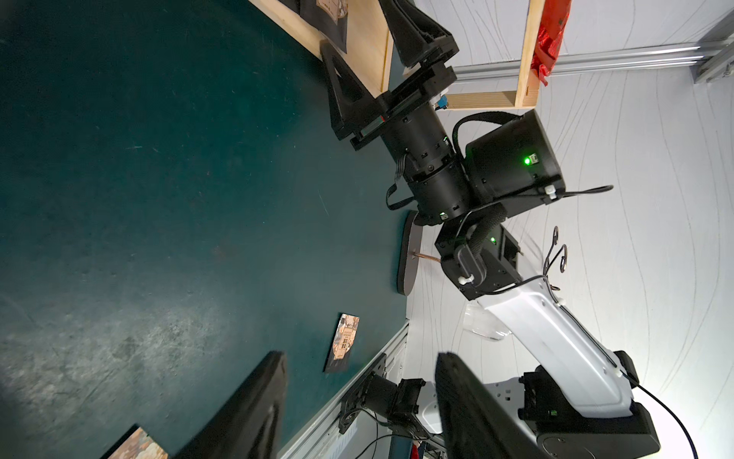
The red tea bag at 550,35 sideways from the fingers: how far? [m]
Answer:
right: 0.180 metres
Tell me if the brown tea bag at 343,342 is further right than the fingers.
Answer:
nope
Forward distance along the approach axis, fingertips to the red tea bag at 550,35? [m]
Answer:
0.232 metres
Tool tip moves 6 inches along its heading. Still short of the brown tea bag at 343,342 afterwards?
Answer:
yep
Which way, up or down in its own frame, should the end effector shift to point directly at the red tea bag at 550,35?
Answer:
up
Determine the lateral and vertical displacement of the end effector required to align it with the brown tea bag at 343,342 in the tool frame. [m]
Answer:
left: 0.034 metres, down: 0.288 metres
